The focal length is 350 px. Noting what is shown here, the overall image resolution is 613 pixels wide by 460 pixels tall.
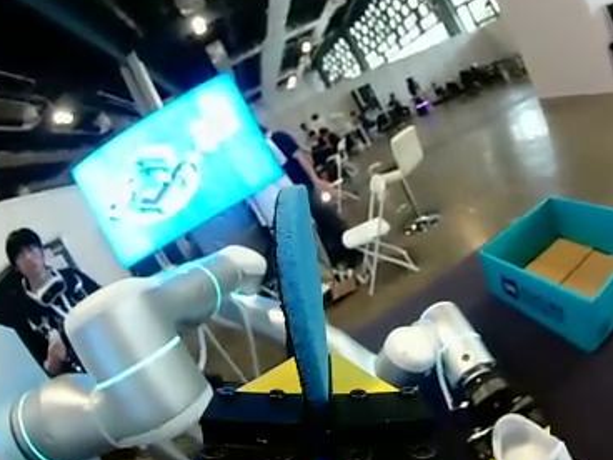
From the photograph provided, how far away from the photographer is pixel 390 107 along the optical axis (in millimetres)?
6742

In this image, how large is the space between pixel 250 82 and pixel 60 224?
4.734m

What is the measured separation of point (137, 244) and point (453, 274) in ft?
5.143

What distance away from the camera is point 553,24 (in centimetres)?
365.5

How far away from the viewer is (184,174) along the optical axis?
1726 millimetres

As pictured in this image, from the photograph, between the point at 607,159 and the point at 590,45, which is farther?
the point at 590,45

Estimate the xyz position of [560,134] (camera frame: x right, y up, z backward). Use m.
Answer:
(3.069, 1.162, -3.326)

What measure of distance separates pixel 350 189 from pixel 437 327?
469.8 centimetres

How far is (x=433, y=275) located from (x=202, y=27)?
5716 millimetres

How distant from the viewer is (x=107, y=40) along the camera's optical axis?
4.144m

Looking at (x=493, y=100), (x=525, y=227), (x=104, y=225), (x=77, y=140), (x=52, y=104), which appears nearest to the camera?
(x=525, y=227)

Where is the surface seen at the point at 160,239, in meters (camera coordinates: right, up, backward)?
(-0.785, -0.050, -1.777)

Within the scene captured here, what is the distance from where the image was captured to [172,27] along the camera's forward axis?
496.8 centimetres

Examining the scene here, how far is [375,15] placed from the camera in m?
6.558

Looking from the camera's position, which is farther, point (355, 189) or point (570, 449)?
point (355, 189)

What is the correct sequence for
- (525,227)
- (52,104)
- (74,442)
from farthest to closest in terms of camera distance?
(52,104) > (525,227) > (74,442)

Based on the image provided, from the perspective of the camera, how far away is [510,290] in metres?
0.720

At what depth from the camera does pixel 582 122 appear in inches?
128.34

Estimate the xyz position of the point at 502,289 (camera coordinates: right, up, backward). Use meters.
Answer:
(0.478, -0.147, -0.758)

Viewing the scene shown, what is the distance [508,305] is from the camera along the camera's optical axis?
758 mm

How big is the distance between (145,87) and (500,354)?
6.102 m

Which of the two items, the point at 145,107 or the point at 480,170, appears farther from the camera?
the point at 145,107

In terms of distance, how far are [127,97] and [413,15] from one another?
19.543 ft
